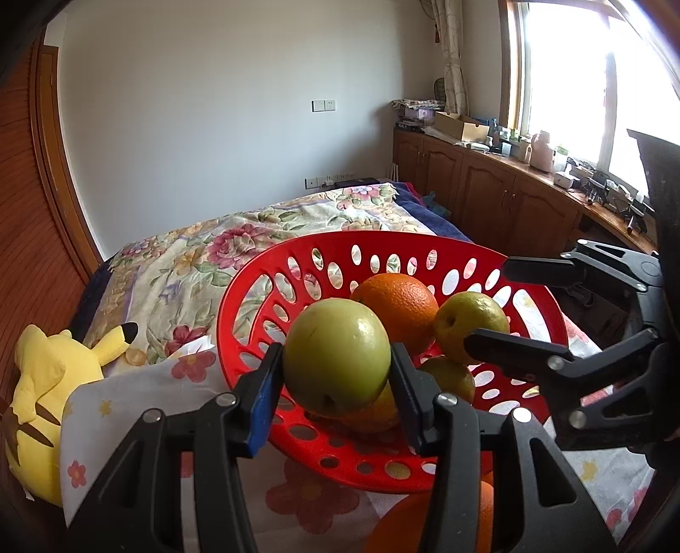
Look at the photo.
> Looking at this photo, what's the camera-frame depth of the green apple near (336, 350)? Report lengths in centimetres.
roughly 9.4 cm
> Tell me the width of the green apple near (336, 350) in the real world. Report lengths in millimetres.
roughly 43 mm
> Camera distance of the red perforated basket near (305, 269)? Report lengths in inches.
roughly 9.5 in
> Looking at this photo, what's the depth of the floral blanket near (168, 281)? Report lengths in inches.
roughly 29.7 in
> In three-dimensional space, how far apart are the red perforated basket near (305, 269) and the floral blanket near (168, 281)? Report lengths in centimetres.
roughly 74.8 cm
